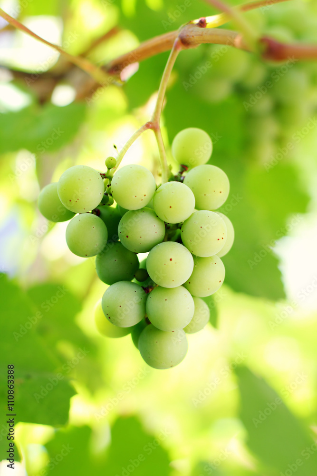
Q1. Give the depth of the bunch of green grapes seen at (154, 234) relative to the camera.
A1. Around 151 mm.

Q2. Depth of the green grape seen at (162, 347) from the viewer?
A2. It's roughly 153 mm from the lens.

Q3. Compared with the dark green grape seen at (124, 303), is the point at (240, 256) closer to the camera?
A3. No.

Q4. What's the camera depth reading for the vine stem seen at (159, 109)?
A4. About 162 mm.

